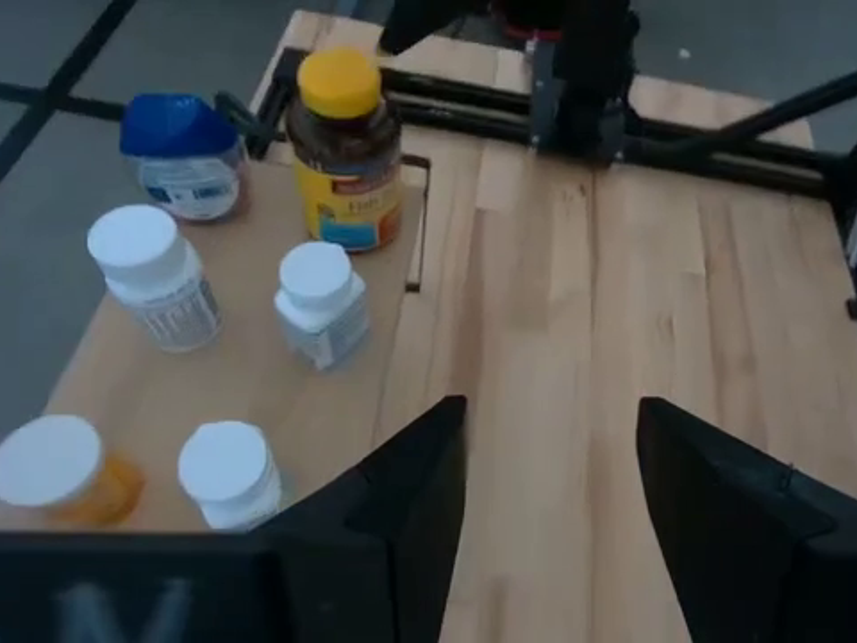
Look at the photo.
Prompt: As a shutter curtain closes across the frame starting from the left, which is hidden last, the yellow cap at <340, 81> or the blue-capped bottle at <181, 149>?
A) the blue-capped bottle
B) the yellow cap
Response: B

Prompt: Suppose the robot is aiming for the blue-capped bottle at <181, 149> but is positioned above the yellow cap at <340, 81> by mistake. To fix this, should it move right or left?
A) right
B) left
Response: B

